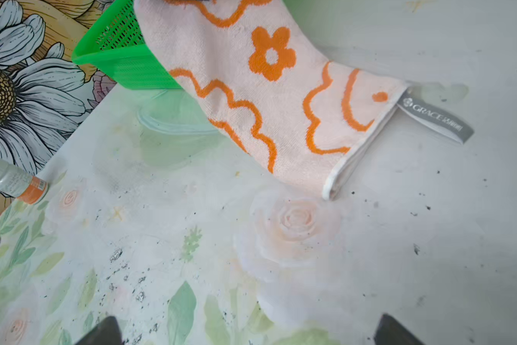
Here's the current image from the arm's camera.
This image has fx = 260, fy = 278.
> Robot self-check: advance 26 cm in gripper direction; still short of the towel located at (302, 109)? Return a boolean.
False
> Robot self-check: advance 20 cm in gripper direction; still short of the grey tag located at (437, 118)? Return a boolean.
False
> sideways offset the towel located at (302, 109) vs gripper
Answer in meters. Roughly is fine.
Right 0.06 m.
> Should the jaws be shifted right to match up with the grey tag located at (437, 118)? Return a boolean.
True
